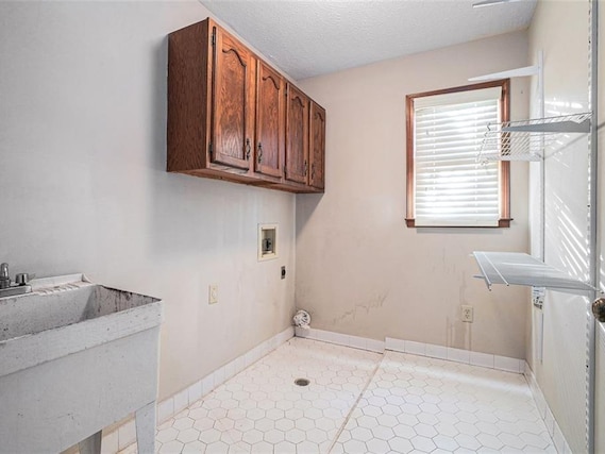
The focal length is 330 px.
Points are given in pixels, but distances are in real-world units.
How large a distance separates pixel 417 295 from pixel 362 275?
462 millimetres

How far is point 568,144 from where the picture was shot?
145 cm

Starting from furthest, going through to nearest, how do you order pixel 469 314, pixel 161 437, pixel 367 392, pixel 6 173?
pixel 469 314 → pixel 367 392 → pixel 161 437 → pixel 6 173

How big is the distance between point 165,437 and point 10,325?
93 centimetres

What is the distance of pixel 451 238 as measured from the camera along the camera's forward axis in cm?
253

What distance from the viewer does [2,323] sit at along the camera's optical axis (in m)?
1.07

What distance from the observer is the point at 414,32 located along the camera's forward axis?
232 cm

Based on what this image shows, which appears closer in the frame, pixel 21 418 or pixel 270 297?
pixel 21 418

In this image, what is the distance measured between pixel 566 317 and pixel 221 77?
198 cm

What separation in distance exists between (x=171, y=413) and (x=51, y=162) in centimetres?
138

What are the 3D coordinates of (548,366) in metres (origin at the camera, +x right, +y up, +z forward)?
(1.28, -0.73, 1.75)

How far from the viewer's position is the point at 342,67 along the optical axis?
2.84 m

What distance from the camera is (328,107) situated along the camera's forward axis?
9.69 ft

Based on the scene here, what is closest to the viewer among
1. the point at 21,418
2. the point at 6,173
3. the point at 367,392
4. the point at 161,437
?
the point at 21,418

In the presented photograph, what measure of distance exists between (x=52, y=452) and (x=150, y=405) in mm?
287

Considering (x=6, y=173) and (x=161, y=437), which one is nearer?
(x=6, y=173)

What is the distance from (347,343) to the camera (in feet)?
9.35

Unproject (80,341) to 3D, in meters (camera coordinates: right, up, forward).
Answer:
(-0.61, -0.32, 0.90)

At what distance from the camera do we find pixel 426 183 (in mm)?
2632

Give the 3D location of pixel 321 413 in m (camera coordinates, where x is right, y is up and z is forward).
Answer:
(0.11, -1.04, 1.84)

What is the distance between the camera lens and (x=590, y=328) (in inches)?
45.2

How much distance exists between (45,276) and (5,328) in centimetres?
24

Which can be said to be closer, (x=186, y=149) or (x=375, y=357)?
(x=186, y=149)
